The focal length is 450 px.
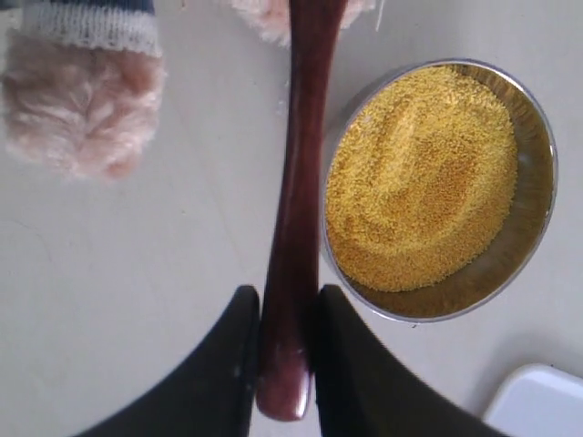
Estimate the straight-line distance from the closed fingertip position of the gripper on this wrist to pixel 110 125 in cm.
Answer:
8.4

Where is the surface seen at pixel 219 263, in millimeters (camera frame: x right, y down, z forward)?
(-44, 40, 276)

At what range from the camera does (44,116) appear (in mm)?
139

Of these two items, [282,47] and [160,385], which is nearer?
[160,385]

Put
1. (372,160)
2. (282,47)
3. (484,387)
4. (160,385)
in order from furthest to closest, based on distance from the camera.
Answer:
(484,387)
(282,47)
(372,160)
(160,385)

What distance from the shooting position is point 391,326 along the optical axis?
0.32 metres

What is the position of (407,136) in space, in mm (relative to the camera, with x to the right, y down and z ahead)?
(64, -34, 243)

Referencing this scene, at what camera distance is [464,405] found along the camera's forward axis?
0.36 m

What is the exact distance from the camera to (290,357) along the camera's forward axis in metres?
0.10

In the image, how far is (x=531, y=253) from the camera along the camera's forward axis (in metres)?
0.26

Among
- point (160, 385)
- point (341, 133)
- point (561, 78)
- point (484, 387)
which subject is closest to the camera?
point (160, 385)

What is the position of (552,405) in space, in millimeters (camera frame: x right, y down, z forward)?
(224, 177, 387)

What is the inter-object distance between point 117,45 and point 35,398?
22.1 cm

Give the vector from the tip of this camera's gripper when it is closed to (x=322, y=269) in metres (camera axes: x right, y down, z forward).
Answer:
(0.022, 0.014, 0.176)

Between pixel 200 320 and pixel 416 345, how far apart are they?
0.16m

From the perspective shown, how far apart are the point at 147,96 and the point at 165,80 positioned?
96 mm

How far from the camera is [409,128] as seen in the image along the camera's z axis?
24.2 cm

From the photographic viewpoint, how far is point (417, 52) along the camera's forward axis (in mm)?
279

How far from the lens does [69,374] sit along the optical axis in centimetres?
26.6

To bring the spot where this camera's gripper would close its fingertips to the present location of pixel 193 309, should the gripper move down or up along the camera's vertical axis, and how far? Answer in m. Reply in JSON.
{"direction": "down", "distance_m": 0.037}

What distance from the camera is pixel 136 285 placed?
0.27m

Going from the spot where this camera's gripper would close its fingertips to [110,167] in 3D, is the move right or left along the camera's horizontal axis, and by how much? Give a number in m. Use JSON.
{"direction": "left", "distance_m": 0.059}

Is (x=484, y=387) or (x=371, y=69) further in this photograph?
(x=484, y=387)

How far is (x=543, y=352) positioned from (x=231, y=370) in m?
0.38

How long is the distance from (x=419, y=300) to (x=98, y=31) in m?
0.21

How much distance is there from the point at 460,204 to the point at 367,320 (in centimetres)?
11.0

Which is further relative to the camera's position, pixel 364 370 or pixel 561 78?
pixel 561 78
